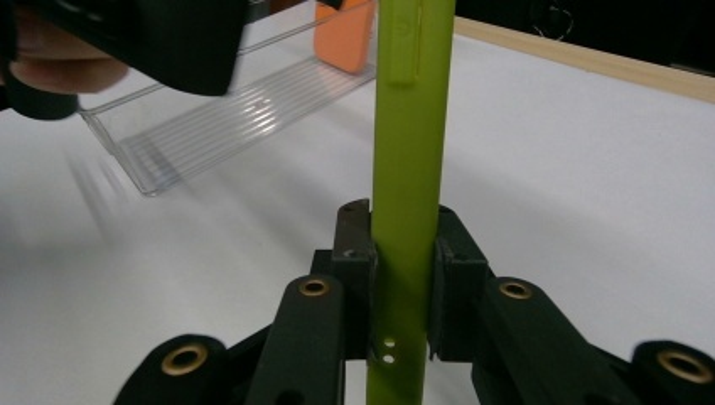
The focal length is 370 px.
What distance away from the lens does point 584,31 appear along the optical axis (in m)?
1.334

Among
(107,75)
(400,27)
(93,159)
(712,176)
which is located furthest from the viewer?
(93,159)

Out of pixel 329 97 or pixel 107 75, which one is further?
pixel 329 97

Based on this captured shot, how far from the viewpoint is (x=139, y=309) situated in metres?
0.204

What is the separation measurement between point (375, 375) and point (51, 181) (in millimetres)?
331

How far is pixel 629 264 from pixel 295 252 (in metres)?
0.186

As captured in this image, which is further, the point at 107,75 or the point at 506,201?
the point at 506,201

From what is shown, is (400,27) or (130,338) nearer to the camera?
(400,27)

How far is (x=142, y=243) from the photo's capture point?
23.9 cm

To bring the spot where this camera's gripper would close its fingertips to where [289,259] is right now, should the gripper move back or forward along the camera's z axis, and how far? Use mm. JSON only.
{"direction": "forward", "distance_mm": 106}

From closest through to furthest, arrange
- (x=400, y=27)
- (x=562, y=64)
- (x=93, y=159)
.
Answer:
(x=400, y=27) → (x=93, y=159) → (x=562, y=64)

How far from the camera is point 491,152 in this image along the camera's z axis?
27.0 cm

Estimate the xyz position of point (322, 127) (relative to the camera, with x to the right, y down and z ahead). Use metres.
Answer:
(-0.029, -0.064, 0.313)

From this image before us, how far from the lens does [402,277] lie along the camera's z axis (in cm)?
8.2

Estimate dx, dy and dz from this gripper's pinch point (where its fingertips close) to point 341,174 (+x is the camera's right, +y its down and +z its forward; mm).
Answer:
(-20, -27, 155)

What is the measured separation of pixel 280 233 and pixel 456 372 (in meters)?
0.129

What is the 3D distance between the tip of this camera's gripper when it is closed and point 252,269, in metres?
0.130

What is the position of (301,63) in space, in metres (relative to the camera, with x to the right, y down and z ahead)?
(-0.062, -0.153, 0.403)

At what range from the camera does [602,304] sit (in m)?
0.181

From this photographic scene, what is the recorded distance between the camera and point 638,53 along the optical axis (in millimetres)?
1209

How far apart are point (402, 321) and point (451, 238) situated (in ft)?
0.072

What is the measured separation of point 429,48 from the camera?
0.227ft

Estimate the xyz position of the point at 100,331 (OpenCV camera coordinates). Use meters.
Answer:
(-0.139, 0.070, 0.197)

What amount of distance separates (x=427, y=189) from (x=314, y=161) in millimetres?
212

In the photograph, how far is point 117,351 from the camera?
0.617 feet

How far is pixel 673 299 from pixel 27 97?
311 mm

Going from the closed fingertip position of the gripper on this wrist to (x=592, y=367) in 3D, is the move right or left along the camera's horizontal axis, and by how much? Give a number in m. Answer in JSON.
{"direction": "right", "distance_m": 0.023}
